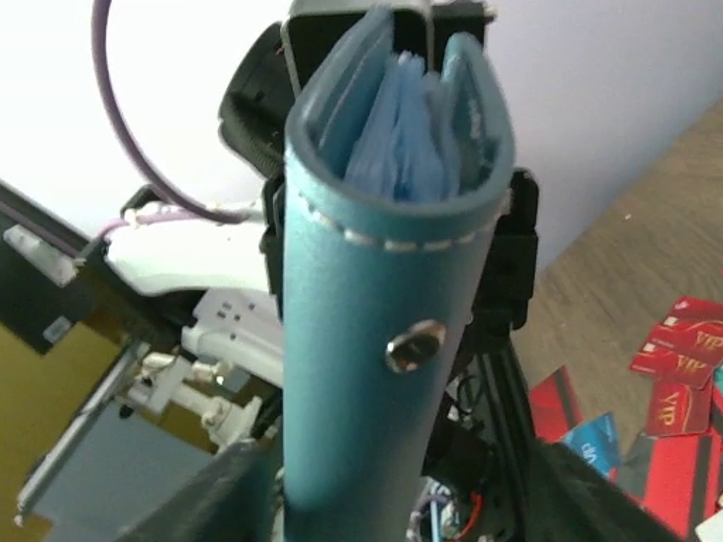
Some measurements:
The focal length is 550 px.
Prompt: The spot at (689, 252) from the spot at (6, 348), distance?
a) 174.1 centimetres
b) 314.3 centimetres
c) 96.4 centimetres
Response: b

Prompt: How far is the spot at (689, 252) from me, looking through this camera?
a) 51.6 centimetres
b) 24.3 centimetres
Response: a

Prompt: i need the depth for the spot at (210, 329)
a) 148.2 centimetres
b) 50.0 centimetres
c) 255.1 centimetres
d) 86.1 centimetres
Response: b

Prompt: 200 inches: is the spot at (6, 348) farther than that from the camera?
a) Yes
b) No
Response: b

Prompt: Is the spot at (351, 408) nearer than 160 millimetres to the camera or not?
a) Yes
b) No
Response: a

